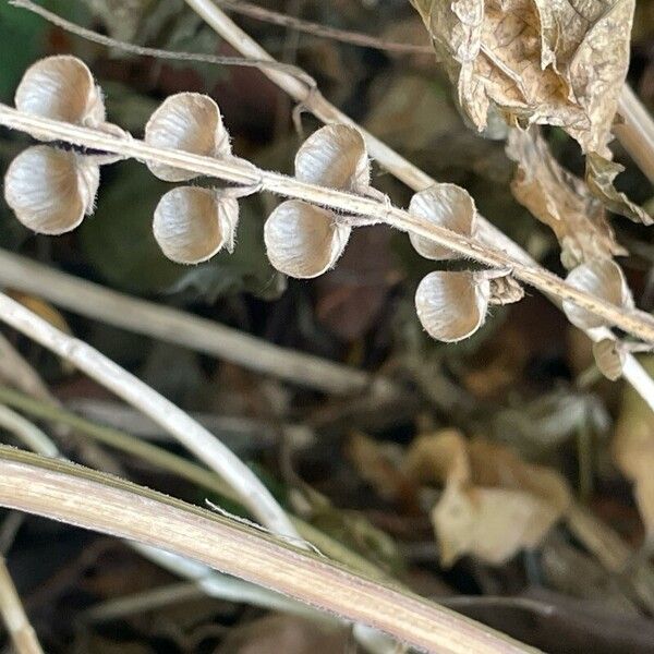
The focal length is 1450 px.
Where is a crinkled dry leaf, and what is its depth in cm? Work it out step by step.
Pixel: (486, 497)
Opposite edges: (408, 453), (547, 530)
Size in the image = √((547 − 408)² + (530 − 453)²) = 159 px
Actual size ≈ 2.0 cm
Depth = focal length × actual size / size in the image = 1450 × 2.0 / 159 = 18.2 cm
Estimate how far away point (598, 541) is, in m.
0.188
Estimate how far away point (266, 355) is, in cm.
19.4
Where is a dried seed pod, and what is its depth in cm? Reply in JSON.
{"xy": [61, 92], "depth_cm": 11.7}
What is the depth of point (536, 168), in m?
0.143
